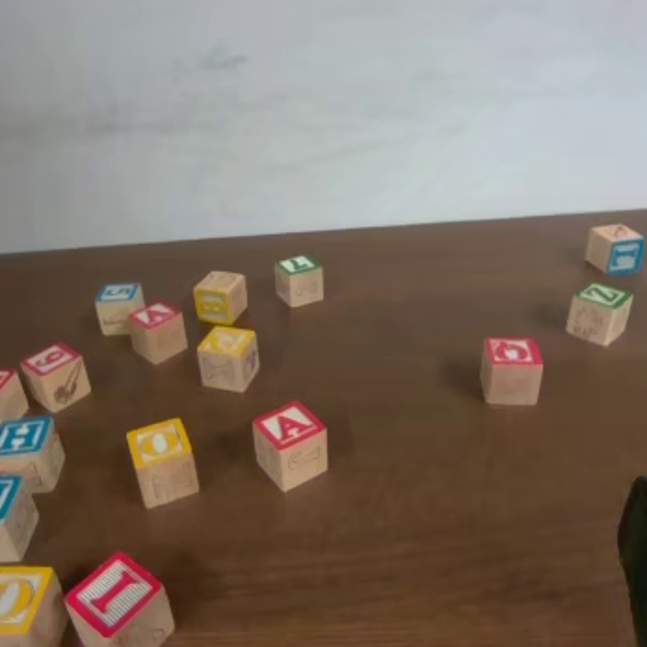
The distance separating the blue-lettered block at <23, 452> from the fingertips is 27.6 centimeters.
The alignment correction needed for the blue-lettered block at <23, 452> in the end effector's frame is 14.4 centimeters left and 14.0 centimeters down.
